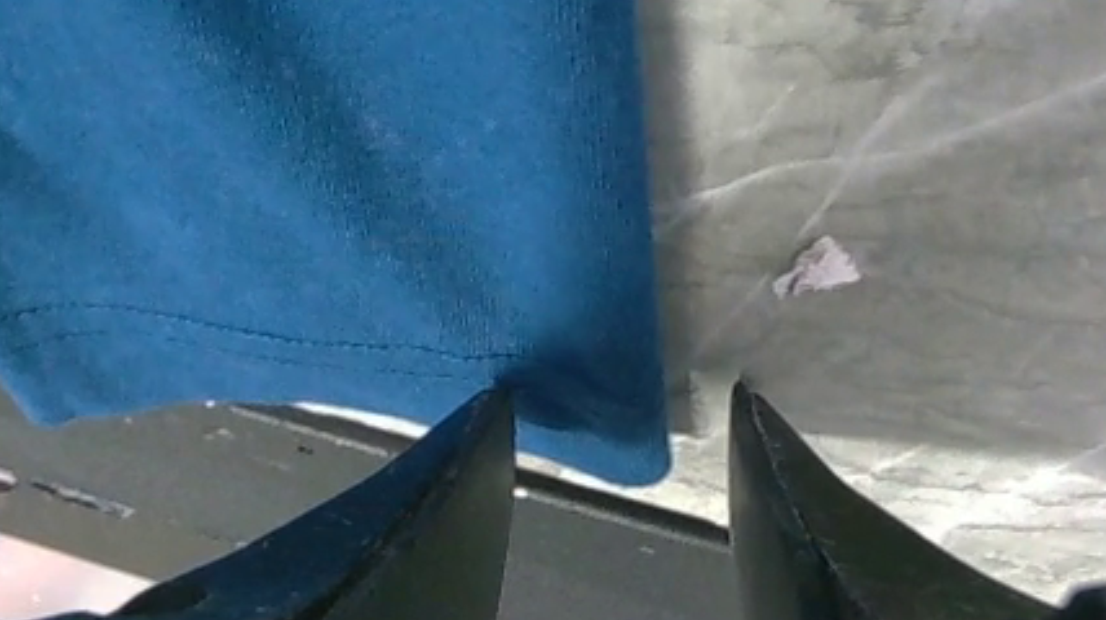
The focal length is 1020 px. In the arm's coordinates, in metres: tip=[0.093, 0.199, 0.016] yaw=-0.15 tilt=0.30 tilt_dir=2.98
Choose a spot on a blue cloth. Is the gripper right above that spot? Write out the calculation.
Blue cloth: pixel (223, 65)
Spot straight below the gripper: (617, 412)
Offset right in the picture ~ -0.045 m
Offset up in the picture ~ 0.055 m
Picture right, in the arm's axes = (cos(yaw), sin(yaw)) = (cos(-0.15), sin(-0.15)) = (0.989, -0.149)
Picture up, in the arm's axes = (-sin(yaw), cos(yaw)) = (0.149, 0.989)
Move = offset right * picture right + offset up * picture up = -0.045 * (0.989, -0.149) + 0.055 * (0.149, 0.989) = (-0.036, 0.061) m
Target = tip + move = (0.093, 0.199) + (-0.036, 0.061) = (0.057, 0.260) m
Distance to move = sqrt((-0.036)**2 + 0.061**2) = 0.071 m
Lined up (within 0.02 m)? 0.071 >= 0.02, so no
